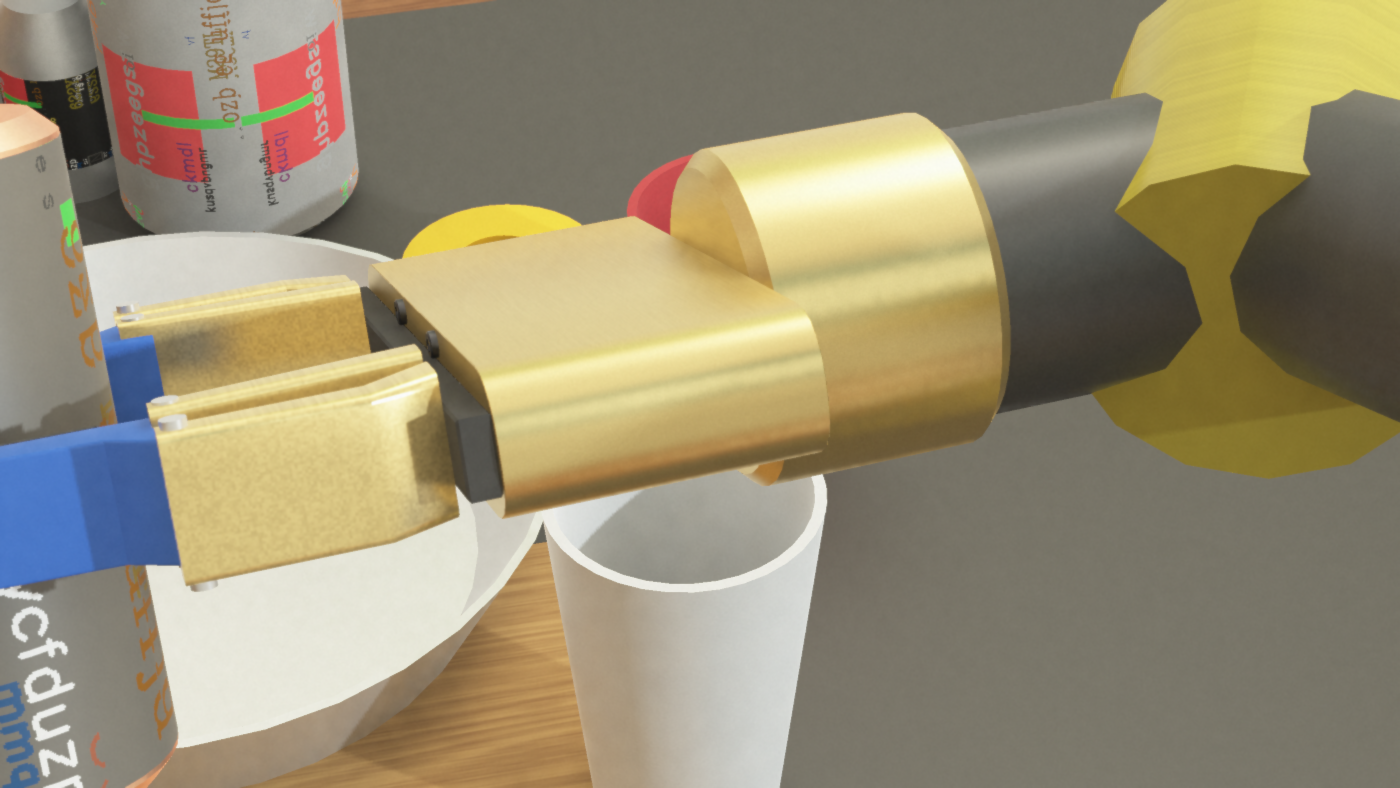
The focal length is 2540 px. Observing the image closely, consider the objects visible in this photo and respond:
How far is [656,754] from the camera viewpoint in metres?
0.665

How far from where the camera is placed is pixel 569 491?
41.7 cm

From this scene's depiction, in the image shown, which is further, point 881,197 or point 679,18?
point 679,18

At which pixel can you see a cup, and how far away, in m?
[687, 646], 0.634 m

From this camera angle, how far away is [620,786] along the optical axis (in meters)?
0.684

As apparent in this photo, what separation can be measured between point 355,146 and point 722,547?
317 mm

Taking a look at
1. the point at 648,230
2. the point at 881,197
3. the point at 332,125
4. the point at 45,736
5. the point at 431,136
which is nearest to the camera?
the point at 45,736

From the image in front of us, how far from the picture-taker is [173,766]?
0.688 meters

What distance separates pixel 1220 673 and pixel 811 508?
17.3cm

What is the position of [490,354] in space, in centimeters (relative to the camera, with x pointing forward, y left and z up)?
(42.4, 3.5, 0.7)

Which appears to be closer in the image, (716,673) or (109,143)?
(716,673)

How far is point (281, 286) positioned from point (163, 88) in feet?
1.284

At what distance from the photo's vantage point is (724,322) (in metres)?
0.425

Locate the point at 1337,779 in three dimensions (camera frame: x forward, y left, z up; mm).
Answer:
(725, -182, -110)

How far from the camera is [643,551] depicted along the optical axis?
69.6 cm

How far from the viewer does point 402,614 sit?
2.531ft

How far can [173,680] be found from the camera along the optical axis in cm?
75.0

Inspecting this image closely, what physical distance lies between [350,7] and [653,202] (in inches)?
80.82
